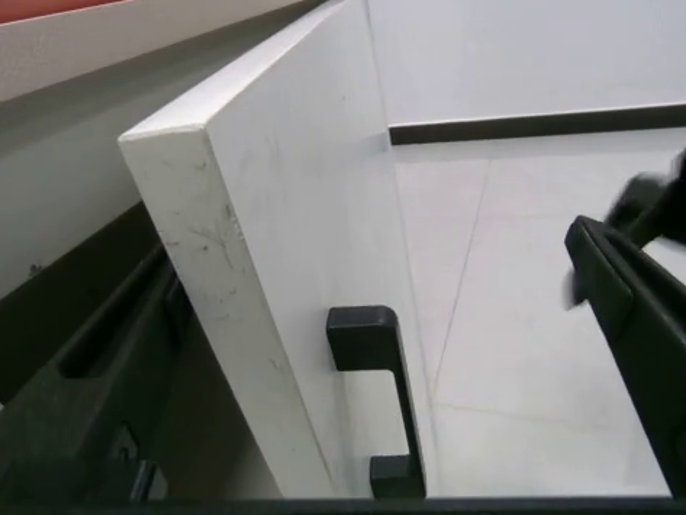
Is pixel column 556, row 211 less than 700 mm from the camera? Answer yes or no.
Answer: No.
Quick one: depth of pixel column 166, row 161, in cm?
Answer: 9.3
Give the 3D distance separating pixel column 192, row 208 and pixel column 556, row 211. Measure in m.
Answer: 1.170
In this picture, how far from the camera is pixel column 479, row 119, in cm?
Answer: 155.3
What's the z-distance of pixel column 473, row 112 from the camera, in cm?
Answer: 154.4
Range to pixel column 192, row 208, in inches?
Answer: 3.8
